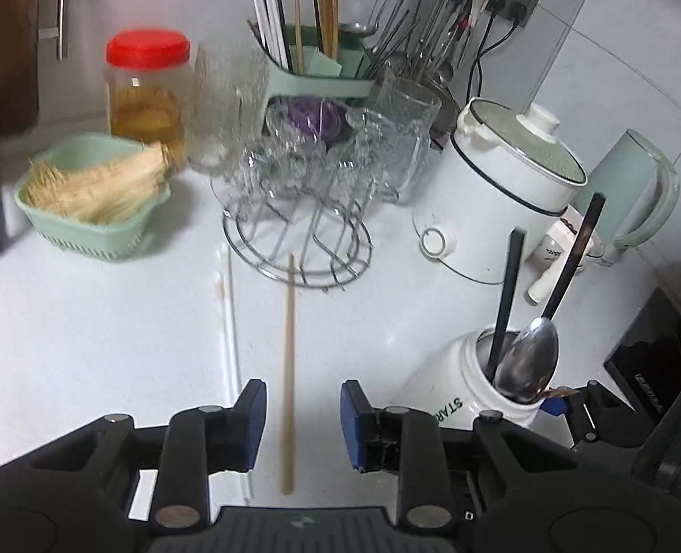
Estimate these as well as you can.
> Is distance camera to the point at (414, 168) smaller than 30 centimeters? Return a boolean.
false
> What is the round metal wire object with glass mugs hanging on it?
A mug rack
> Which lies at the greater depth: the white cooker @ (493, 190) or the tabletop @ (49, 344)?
the white cooker
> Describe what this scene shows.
A white kitchen counter is seen from above a black gripper with blue-tipped jaws. Chopsticks lie on the counter in front of a wire rack of glass mugs, with a green basket and a jar on the left. On the right are a white pot with a lid, a light green jug and a white container holding a spoon and dark-handled utensils.
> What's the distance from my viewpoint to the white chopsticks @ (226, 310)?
approx. 36.6 centimeters
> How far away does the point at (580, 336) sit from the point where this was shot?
approx. 53.0 centimeters
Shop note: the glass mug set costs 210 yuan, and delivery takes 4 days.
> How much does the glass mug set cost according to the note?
210 yuan
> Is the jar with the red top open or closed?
The jar is closed with its red lid.
